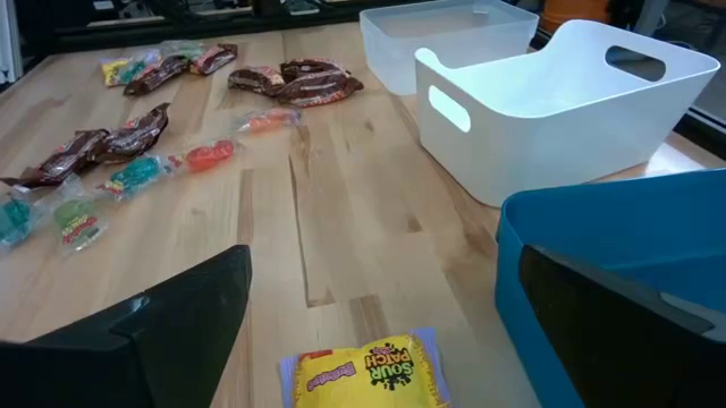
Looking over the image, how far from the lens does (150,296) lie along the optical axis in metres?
0.071

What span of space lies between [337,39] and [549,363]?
1.604 ft

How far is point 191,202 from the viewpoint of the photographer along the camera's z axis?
273mm

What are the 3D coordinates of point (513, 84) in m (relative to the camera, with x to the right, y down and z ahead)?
(0.150, -0.117, 0.366)

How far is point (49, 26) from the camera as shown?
572mm

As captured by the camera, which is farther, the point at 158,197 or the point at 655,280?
the point at 158,197

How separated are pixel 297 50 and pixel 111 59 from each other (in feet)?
0.809

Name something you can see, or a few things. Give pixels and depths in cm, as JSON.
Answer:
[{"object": "yellow packet", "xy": [365, 371], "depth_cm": 17.7}]

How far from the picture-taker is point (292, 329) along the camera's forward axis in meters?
0.199

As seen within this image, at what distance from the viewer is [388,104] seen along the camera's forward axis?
36.7cm

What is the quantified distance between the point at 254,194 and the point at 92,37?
49.6cm

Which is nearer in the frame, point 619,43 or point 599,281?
point 599,281

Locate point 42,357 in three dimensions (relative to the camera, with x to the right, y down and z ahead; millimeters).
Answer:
(-37, 18, 42)

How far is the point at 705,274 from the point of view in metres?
0.216

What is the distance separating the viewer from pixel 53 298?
0.709 feet

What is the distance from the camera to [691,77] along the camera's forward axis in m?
0.250

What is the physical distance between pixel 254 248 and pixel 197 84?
0.264 meters

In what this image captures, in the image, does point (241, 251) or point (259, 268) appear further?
point (259, 268)
